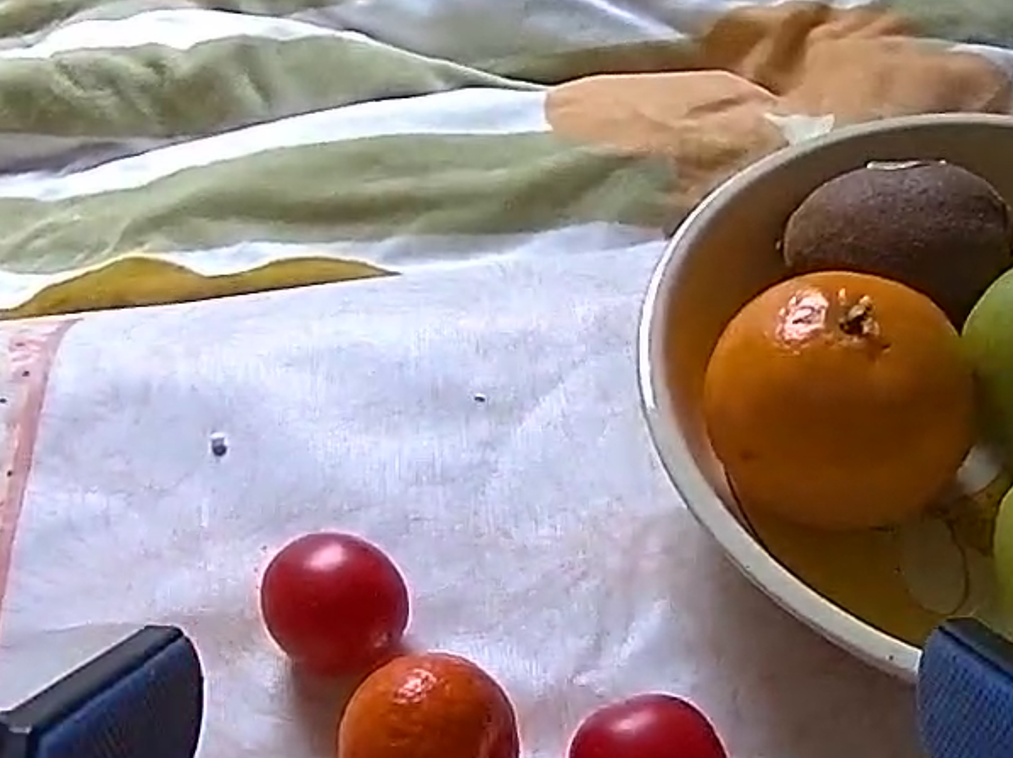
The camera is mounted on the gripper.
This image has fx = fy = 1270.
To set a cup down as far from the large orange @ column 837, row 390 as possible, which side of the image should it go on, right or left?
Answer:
Left.
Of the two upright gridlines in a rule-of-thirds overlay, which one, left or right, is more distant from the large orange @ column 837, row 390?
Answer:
Left.
